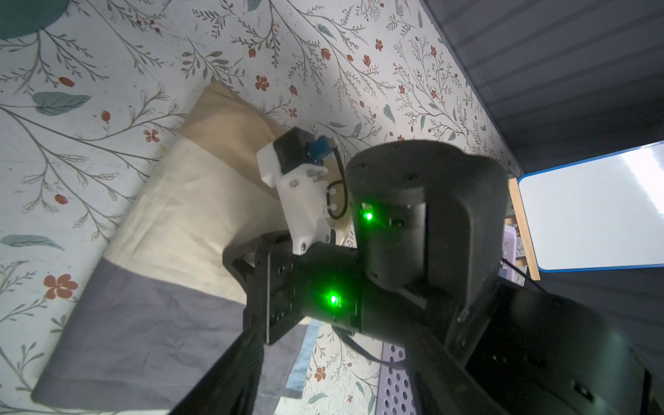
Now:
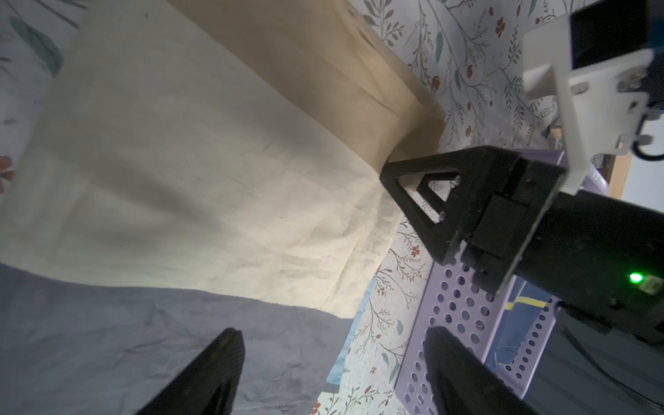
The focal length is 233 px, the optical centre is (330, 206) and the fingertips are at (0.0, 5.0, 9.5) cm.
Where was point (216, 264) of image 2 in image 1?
[208, 273]
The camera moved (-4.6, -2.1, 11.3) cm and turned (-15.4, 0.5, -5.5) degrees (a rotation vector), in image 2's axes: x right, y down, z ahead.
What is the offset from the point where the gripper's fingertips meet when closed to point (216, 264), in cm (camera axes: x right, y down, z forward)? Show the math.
Same point in image 1: (208, 273)
Lens distortion: small, but non-square pixels can throw off triangulation
Depth ≈ 14.8 cm
Right of the camera ≈ -7.3 cm
Down from the camera ≈ 3.4 cm
From the fingertips = (right, down, depth) - fingertips = (-7.3, 3.4, 14.8) - (0.0, 5.0, 9.5) = (-7.3, -1.6, 5.3) cm
Is that point where the fingertips would close? no
